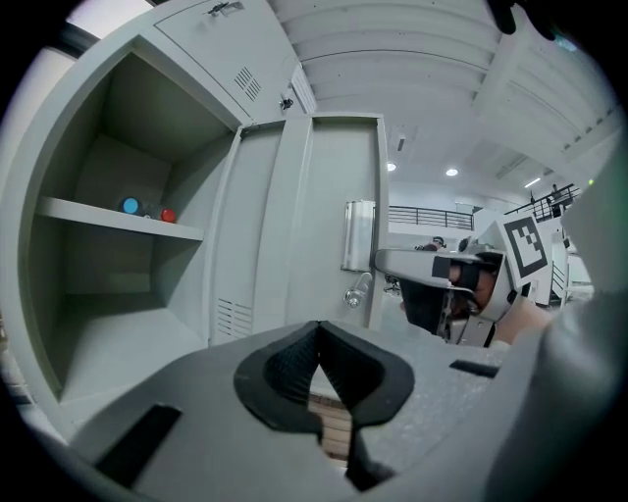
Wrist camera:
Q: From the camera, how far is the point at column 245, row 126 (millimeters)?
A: I'd estimate 219 millimeters.
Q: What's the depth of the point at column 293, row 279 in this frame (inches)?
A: 7.2 inches or so.
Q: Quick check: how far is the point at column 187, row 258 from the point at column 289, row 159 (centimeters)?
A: I'd say 28.0 centimeters.
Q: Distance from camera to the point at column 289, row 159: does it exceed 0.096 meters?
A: yes
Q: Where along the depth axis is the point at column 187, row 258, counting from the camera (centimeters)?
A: Looks like 25.3 centimeters.
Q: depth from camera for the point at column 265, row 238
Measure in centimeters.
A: Somewhere near 19.1 centimeters.
